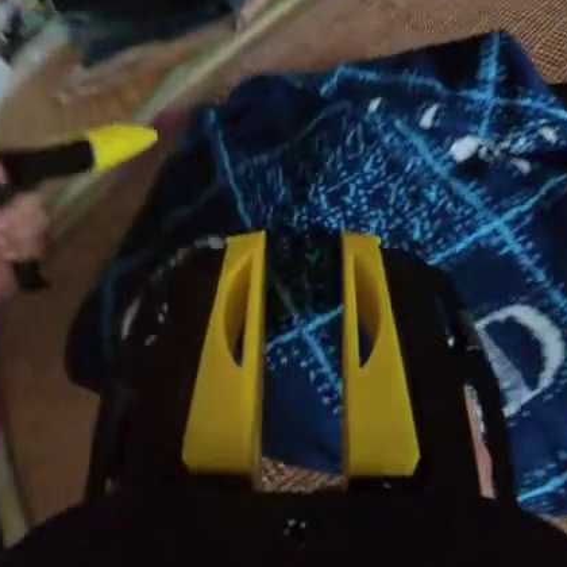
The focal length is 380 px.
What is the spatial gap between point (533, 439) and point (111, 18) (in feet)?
2.205

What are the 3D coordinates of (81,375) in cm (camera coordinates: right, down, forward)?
(-17.8, 8.4, 31.0)

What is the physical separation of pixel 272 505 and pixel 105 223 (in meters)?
0.403

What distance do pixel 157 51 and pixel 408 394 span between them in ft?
1.913

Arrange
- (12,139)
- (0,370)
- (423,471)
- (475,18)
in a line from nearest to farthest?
1. (423,471)
2. (475,18)
3. (0,370)
4. (12,139)

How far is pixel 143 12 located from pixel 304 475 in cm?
56.5

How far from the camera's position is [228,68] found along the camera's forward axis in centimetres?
40.8

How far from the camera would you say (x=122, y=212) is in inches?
15.16

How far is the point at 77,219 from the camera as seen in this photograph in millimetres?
428

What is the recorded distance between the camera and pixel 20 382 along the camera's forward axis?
14.09 inches

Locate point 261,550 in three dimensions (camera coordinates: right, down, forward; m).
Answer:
(-0.004, 0.037, 0.047)

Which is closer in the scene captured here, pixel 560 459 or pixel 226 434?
pixel 226 434

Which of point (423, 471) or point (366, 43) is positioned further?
point (366, 43)

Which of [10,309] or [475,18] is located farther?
[10,309]

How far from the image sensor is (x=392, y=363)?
0.077 metres

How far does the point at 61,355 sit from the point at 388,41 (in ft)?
1.451

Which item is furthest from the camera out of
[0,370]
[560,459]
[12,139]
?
[12,139]

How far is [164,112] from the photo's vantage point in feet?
1.410

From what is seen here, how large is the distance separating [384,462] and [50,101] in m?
0.916

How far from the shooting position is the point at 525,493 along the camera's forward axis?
14.2 centimetres

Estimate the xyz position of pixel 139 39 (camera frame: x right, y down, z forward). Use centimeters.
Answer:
(-22.5, -35.9, 48.0)

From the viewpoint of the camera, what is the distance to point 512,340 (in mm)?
164

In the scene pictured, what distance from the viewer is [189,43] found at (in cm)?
45.5
